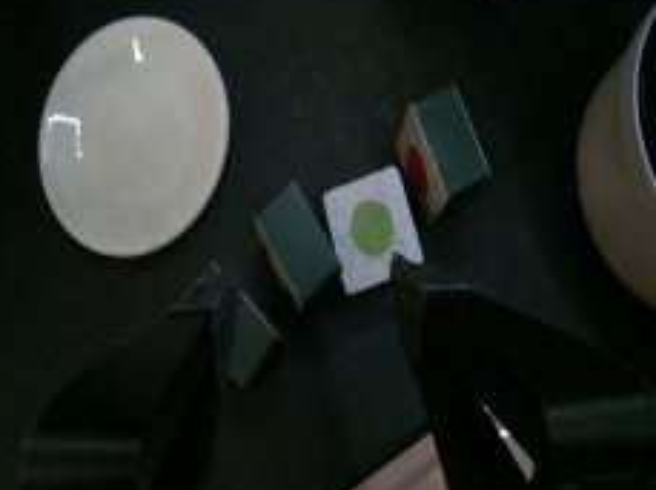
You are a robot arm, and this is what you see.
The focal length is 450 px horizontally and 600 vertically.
Q: is the white plate at x=136, y=133 over 7 centimetres wide
Reply YES or NO.
A: YES
Q: Could you estimate how far the white plate at x=136, y=133 is from the camera in centimeters? No need to be exact. Leave out the unit.
A: 23
